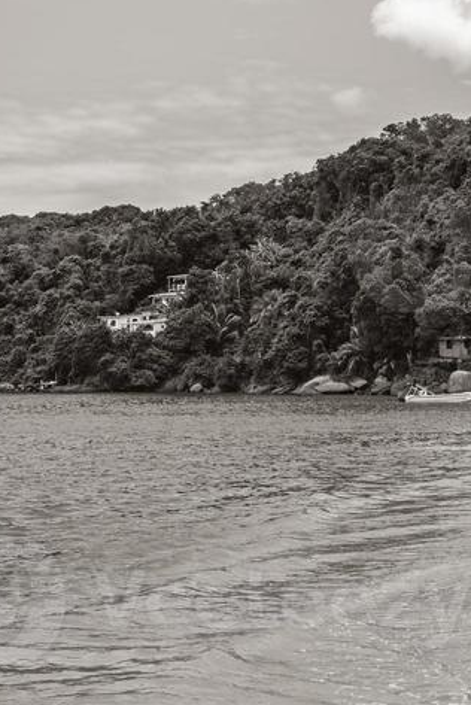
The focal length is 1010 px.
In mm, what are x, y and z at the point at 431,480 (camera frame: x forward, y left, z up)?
(22307, -4329, -2815)

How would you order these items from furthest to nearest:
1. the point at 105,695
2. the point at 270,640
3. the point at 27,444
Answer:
the point at 27,444 → the point at 270,640 → the point at 105,695

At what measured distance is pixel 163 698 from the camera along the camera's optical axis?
25.3 feet

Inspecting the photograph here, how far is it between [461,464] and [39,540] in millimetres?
12799

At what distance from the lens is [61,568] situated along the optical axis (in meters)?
13.6

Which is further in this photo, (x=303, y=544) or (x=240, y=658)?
(x=303, y=544)

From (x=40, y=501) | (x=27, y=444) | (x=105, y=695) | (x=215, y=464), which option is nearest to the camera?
(x=105, y=695)

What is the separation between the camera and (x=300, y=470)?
26.0m

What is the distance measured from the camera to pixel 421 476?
2349 centimetres

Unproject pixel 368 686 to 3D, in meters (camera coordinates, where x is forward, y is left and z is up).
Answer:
(7.73, -1.01, -2.49)

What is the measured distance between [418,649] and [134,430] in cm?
3921

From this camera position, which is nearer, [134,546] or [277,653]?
[277,653]

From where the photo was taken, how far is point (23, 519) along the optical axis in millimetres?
18750

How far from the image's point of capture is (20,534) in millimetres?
16894

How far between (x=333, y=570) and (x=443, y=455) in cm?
1693

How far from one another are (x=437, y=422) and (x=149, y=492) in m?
26.6

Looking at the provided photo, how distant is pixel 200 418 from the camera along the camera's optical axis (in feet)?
187

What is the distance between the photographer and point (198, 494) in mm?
21623

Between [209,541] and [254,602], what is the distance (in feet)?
14.9

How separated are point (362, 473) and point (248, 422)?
26.3 metres

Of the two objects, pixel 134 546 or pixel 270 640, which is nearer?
pixel 270 640

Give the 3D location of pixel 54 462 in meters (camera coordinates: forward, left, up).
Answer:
(30.77, 5.40, -3.27)

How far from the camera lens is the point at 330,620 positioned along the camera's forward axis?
9.87m
